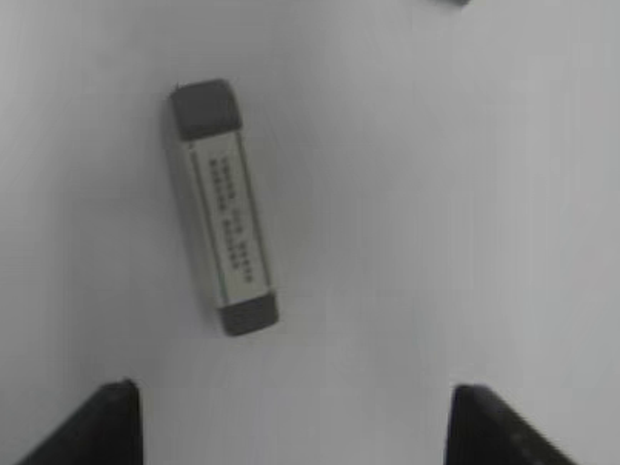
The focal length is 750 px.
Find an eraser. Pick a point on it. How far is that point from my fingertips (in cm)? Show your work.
Where the fingertips would meet: pixel (294, 460), depth: about 12.0 cm
Eraser: pixel (217, 196), depth: about 18.9 cm
Forward = object depth - fingertip depth = 18.9 - 12.0 = 6.9 cm
Right of the fingertips: about -1.8 cm
Down from the fingertips: about -4.6 cm
Total distance = sqrt(forward^2 + right^2 + down^2) = sqrt(6.9^2 + (-1.8)^2 + (-4.6)^2) = 8.5 cm
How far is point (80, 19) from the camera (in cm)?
17.7
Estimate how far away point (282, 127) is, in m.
0.197
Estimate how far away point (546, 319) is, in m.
0.235
